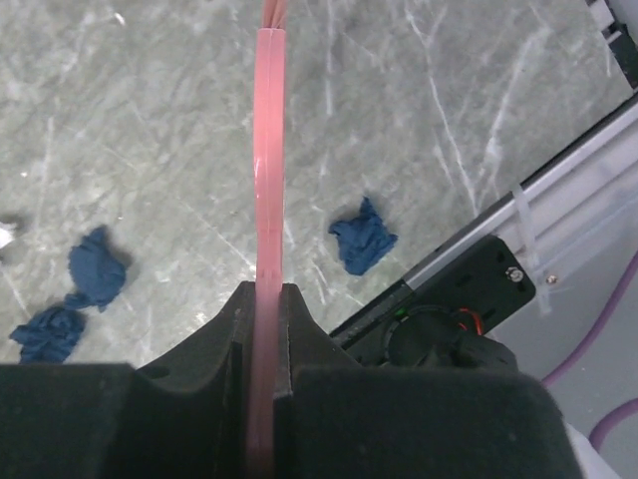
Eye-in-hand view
[INFO] sensor-to-spot at <327, 143> distance: 32.1 centimeters
[INFO] the spot at <417, 430> depth estimate: 3.2 centimeters
[INFO] the spot at <578, 328> depth: 39.6 centimeters
